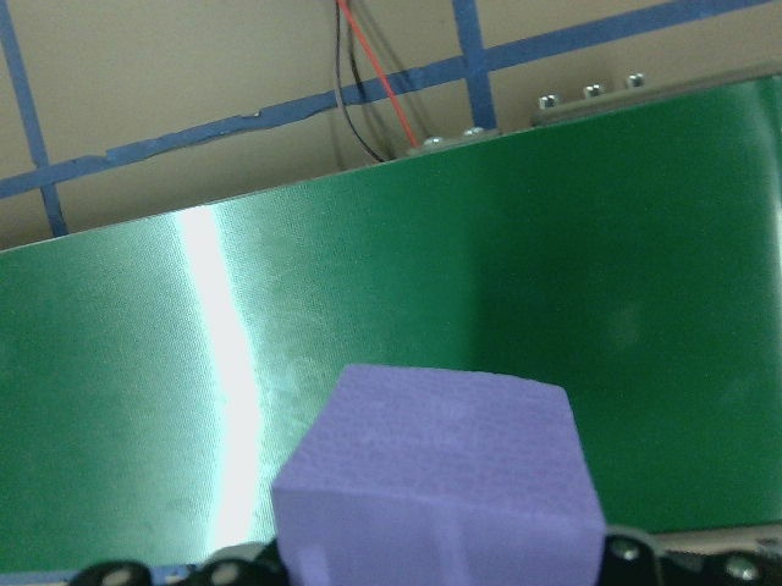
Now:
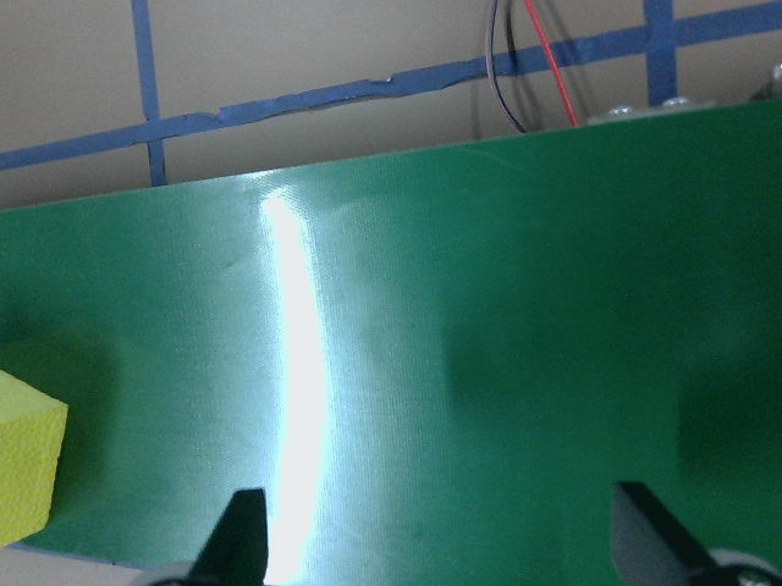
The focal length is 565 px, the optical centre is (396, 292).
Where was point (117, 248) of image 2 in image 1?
[26, 296]
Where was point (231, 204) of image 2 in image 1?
[124, 247]
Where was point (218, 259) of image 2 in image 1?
[119, 296]
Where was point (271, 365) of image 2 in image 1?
[180, 381]
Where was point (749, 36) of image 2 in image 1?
[543, 59]
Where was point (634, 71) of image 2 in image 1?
[458, 93]
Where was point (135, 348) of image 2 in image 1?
[55, 382]
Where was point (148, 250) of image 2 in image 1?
[54, 295]
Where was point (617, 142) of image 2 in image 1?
[429, 170]
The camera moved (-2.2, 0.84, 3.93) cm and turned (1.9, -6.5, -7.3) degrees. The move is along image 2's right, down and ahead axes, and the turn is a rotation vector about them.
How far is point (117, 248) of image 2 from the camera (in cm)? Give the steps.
Same point in image 1: (26, 296)
Lens distortion: small
Corrected for the turn = (26, 296) rotated by (-1.9, 6.5, 7.3) degrees = (113, 274)
Disparity in y = 274 − 248 = 26 px
Pixels from centre = 274 − 292 = -18 px
Depth = (focal length × move down − pixels from centre × move ahead) ÷ disparity = (565 × 0.84 − (-18) × 3.93) ÷ 26 = (474.6 − (-70.74)) ÷ 26 = 545.34 ÷ 26 = 21.0 cm
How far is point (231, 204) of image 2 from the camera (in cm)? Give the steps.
Same point in image 1: (124, 247)
Lens distortion: small
Corrected for the turn = (124, 247) rotated by (-1.9, 6.5, 7.3) degrees = (206, 239)
Disparity in y = 239 − 204 = 35 px
Pixels from centre = 239 − 292 = -53 px
Depth = (focal length × move down − pixels from centre × move ahead) ÷ disparity = (565 × 0.84 − (-53) × 3.93) ÷ 35 = (474.6 − (-208.29)) ÷ 35 = 682.89 ÷ 35 = 19.5 cm
